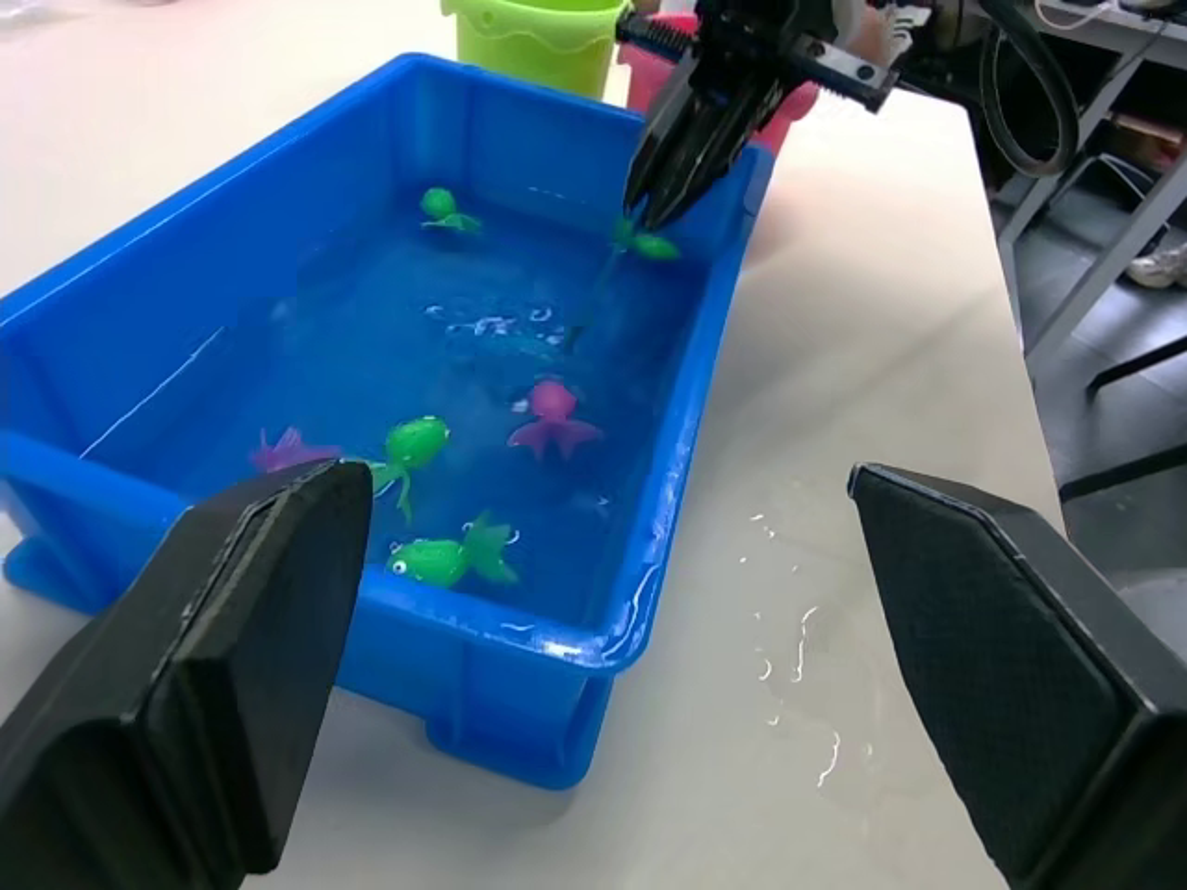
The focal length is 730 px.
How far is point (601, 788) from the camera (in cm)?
19.7
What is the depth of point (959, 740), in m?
0.076
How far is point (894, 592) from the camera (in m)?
0.091
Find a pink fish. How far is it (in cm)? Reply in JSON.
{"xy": [549, 399], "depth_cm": 28.1}
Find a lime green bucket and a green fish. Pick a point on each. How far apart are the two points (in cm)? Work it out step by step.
Lime green bucket: at (553, 45), depth ≈ 40.3 cm
Green fish: at (438, 564), depth ≈ 21.7 cm
Difference across the image ≈ 25.9 cm
Depth difference = 40.3 - 21.7 = 18.6 cm
Straight-line distance = sqrt(difference across the image^2 + depth difference^2) = sqrt(25.9^2 + 18.6^2) = 31.9 cm
